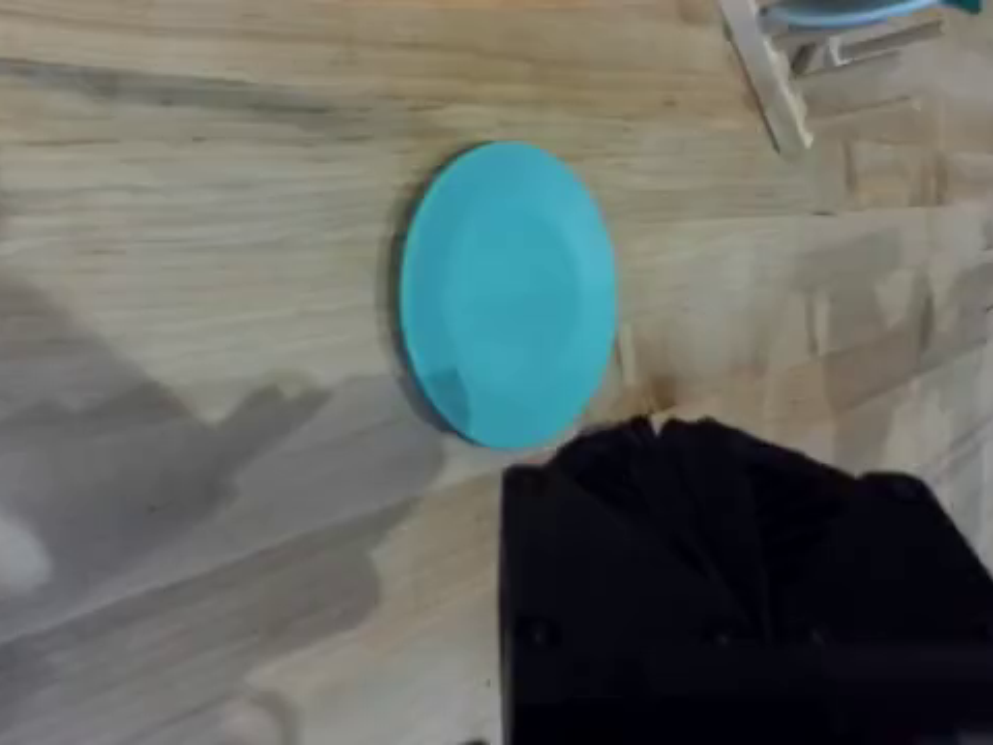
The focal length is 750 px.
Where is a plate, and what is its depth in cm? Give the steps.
Position in the image: (509, 294)
Edge pixels: (503, 141), (503, 450)
Span in the image = 450 - 141 = 309 px
Real span ≈ 11.5 cm
Distance = focal length × real span / span in the image = 750 × 11.5 / 309 = 27.9 cm
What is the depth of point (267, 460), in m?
0.228
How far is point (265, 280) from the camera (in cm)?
22.5
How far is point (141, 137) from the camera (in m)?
0.199
